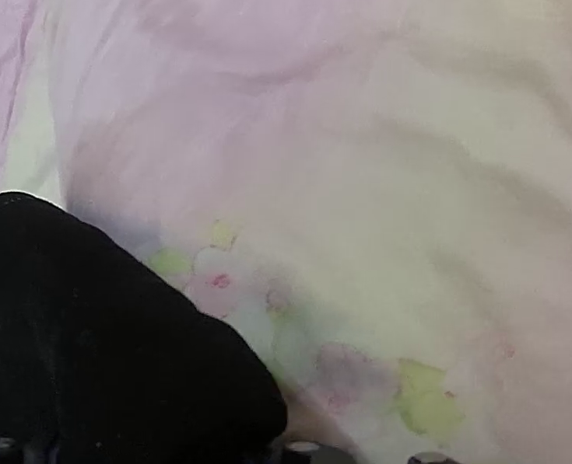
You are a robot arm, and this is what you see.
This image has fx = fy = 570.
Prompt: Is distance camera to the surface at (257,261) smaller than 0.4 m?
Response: yep

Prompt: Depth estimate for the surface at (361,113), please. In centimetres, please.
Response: 17 cm

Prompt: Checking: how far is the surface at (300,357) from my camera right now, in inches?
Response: 6 in

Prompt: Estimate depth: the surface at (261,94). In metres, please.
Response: 0.21 m

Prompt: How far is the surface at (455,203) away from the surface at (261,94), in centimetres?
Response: 9 cm

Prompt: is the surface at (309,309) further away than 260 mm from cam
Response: nope

